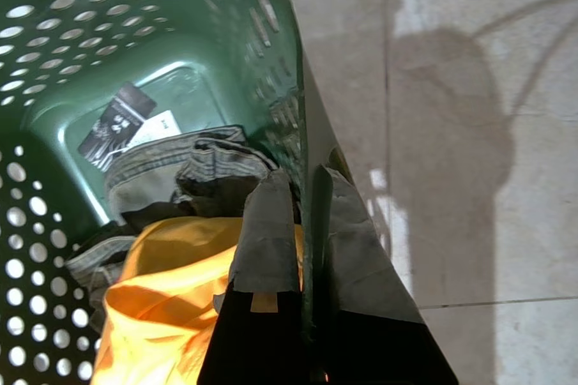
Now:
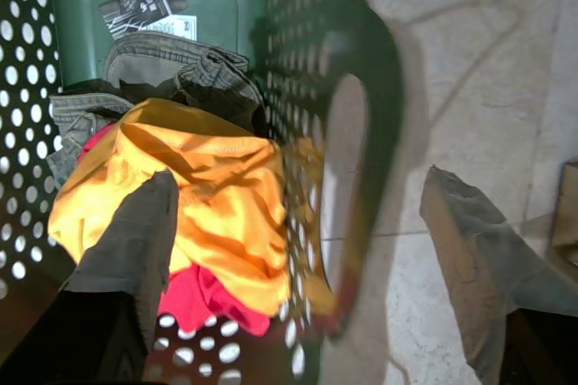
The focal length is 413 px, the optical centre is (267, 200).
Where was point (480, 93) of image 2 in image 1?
out of view
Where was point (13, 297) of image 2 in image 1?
out of view
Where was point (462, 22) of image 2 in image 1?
out of view
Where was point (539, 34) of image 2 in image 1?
out of view
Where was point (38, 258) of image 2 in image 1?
hidden
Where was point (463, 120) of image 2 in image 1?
out of view
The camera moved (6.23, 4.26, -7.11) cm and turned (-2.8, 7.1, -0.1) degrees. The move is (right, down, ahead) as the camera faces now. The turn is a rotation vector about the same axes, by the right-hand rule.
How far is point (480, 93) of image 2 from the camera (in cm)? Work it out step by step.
Match in image 1: out of view, so can't triangulate
Depth by eye ≈ 53.3 cm
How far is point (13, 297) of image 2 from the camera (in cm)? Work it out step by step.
Match in image 1: out of view, so can't triangulate
Depth by eye ≈ 37.4 cm
